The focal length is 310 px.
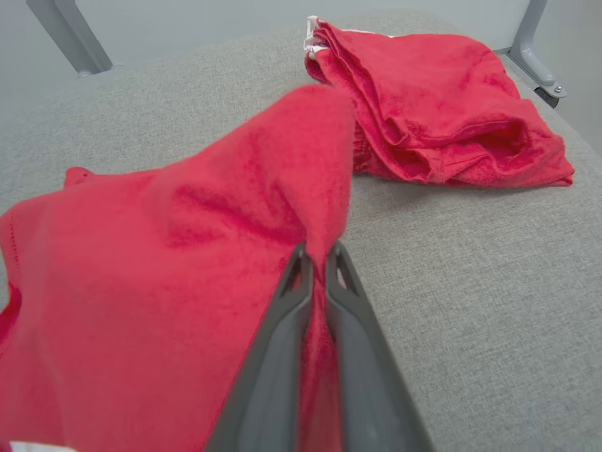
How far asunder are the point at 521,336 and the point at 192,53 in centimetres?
40.0

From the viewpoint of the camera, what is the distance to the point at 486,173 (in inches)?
7.47

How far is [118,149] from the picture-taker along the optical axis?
254mm

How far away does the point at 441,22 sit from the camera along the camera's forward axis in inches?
14.05

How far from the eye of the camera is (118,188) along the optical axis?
162mm

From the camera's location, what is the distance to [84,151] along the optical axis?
25.6 cm

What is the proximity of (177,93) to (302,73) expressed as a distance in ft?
0.395

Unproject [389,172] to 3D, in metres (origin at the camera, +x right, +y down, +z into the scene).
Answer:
(0.057, -0.035, 0.198)

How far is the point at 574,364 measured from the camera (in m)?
0.153

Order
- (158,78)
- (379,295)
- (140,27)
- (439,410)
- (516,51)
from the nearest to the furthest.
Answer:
(439,410), (379,295), (158,78), (140,27), (516,51)

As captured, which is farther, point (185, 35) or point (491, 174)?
point (185, 35)

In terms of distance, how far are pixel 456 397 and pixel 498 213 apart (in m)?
0.117

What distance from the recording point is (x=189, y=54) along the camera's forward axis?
0.351m

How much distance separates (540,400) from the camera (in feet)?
0.480

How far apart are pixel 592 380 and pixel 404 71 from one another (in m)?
0.212

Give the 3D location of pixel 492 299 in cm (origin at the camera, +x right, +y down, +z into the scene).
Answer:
(10.8, 4.1, 17.1)

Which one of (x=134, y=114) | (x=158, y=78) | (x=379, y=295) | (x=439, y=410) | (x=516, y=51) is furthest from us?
(x=516, y=51)

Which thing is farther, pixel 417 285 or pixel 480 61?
pixel 480 61

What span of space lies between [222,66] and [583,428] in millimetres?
384

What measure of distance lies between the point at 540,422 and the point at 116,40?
770 millimetres

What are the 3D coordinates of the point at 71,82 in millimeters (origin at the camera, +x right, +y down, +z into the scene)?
(-262, -163, 344)

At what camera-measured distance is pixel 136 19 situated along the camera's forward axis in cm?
54.8

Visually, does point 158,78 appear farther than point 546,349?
Yes
